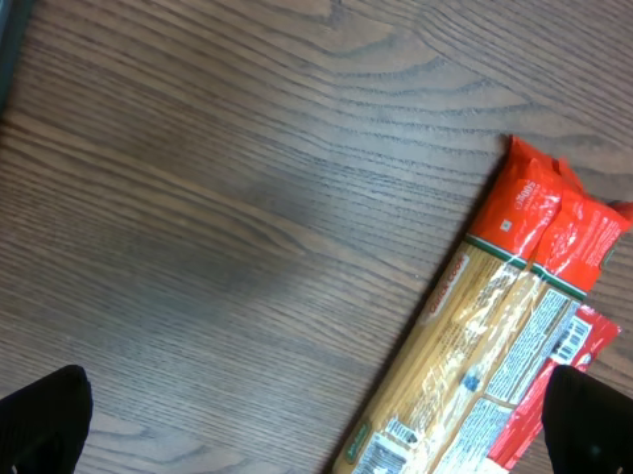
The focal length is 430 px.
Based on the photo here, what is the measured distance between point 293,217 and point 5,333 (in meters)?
0.189

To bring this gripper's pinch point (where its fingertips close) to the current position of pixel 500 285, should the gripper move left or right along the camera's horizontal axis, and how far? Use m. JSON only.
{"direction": "right", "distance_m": 0.110}

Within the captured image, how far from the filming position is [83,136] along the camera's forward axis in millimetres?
239

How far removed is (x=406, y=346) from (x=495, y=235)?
88mm

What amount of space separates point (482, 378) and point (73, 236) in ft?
0.847

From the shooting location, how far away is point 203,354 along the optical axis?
0.894 ft

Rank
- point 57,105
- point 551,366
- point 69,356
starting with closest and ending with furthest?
point 57,105
point 69,356
point 551,366

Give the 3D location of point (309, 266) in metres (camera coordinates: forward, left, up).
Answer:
(0.269, 0.005, -0.019)

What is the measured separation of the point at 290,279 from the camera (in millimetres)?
270

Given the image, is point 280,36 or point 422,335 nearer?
point 280,36

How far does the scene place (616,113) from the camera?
275 millimetres

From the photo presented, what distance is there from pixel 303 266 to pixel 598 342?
0.693 feet

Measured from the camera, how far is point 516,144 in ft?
0.872

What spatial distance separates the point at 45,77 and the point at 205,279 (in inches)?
5.64

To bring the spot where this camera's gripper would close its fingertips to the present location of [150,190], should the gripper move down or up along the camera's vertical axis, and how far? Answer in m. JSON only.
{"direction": "up", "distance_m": 0.061}

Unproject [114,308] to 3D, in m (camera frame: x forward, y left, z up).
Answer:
(0.260, 0.124, -0.044)

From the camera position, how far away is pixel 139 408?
27.4cm

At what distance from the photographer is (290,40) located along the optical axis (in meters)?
0.243

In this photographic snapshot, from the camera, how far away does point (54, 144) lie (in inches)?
9.37

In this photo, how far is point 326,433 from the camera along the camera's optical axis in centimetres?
29.3

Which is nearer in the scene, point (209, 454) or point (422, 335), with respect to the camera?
point (422, 335)

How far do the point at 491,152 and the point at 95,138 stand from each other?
0.777ft

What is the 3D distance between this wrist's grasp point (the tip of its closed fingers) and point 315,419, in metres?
0.215

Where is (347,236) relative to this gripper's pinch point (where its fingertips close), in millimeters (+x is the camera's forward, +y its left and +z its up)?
(173, -21, 34)

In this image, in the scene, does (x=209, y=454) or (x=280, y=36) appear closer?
(x=280, y=36)

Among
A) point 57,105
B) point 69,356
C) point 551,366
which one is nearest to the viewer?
point 57,105

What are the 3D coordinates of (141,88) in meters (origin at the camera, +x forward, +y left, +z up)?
(0.238, 0.098, 0.083)
